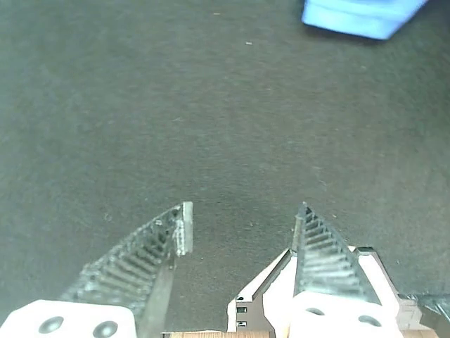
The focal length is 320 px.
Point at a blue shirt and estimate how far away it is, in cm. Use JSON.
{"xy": [358, 15], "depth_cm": 19.3}
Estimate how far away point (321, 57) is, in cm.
20.9
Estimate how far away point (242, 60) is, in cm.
21.1
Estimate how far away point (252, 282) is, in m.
0.283
